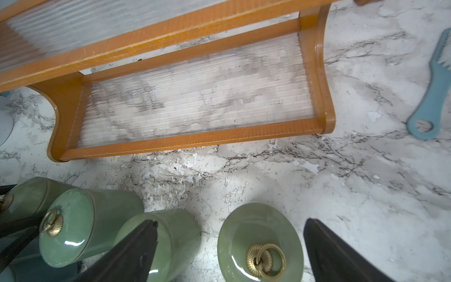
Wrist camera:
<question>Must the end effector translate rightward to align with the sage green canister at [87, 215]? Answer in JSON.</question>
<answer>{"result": false}</answer>
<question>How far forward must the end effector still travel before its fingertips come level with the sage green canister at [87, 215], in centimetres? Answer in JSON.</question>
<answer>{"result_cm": 5.6}</answer>
